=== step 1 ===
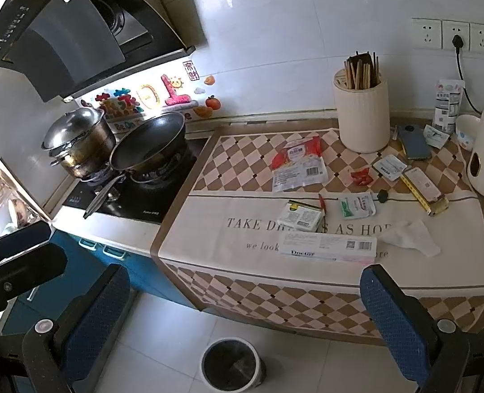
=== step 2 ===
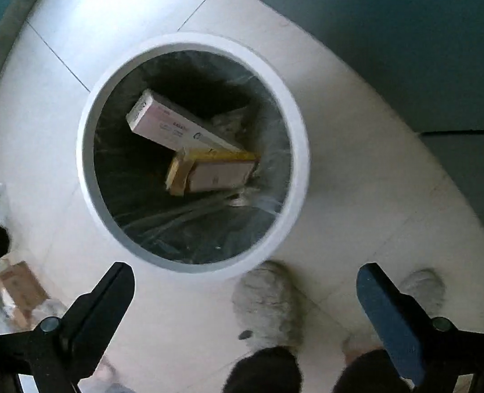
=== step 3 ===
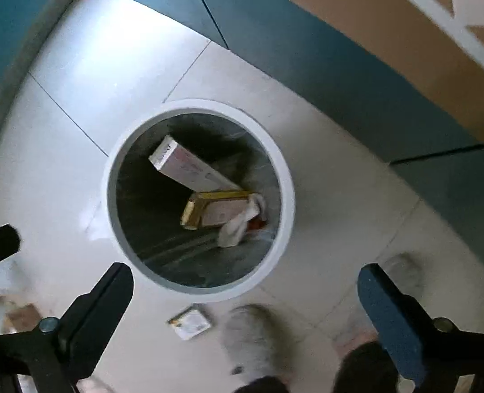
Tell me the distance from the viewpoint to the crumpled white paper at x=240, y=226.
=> around 0.426 m
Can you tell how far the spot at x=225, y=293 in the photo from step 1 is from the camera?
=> around 0.731 m
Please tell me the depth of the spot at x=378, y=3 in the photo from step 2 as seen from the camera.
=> around 0.149 m
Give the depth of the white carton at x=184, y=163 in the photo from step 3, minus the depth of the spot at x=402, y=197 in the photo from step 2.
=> -0.056 m
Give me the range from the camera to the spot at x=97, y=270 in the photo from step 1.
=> around 1.305 m
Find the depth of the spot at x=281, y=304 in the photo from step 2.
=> around 0.436 m
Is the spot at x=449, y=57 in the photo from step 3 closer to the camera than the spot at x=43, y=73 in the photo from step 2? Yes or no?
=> yes
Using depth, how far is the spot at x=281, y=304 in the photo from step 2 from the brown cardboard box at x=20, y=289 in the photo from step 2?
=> around 0.762 m
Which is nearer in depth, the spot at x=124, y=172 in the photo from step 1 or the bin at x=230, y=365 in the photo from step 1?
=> the spot at x=124, y=172 in the photo from step 1
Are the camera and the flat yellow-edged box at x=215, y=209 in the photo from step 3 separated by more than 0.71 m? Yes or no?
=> no
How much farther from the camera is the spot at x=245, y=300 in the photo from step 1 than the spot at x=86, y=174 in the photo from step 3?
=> 0.095 m
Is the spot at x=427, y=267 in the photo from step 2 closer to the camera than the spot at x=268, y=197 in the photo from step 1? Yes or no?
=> yes
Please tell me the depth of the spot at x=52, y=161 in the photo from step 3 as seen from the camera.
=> around 0.638 m
